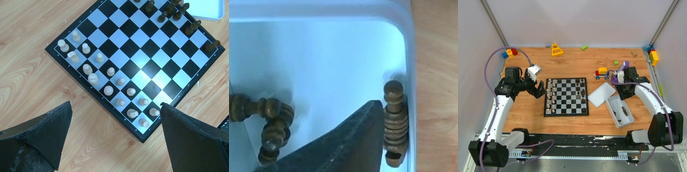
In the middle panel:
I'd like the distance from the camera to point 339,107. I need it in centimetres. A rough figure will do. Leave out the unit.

23

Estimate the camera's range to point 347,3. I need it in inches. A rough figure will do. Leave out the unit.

5

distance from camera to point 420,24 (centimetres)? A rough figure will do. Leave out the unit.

19

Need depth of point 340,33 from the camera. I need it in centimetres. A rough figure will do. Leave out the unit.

20

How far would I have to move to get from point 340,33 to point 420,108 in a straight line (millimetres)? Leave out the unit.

72

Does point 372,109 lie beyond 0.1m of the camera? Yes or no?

yes

